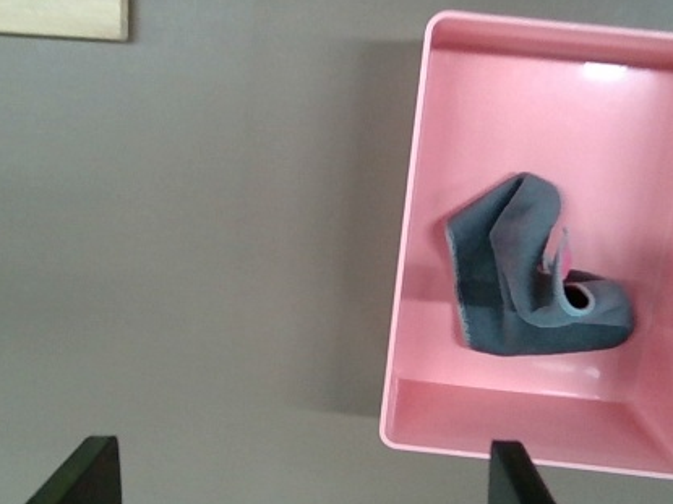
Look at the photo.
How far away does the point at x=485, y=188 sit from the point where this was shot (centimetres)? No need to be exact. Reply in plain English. Roughly 53 cm.
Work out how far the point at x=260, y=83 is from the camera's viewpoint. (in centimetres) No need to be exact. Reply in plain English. It's about 52 cm away.
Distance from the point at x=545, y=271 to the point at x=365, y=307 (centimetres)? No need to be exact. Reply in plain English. Looks like 16 cm.
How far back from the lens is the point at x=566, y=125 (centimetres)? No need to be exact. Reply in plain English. The depth is 51 cm.
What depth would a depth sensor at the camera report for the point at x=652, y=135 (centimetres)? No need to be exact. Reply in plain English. It's 51 cm away.
